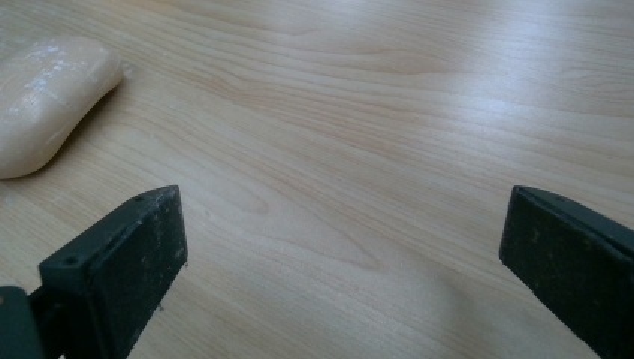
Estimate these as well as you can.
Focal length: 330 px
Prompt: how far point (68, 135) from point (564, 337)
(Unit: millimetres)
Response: Somewhere around 213 millimetres.

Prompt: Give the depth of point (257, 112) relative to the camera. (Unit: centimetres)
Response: About 16.9 centimetres from the camera.

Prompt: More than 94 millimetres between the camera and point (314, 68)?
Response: yes

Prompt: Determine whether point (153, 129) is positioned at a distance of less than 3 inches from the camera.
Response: no

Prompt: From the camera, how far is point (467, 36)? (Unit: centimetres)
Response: Roughly 20.7 centimetres from the viewpoint.

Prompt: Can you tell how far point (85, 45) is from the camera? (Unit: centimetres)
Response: About 16.8 centimetres.

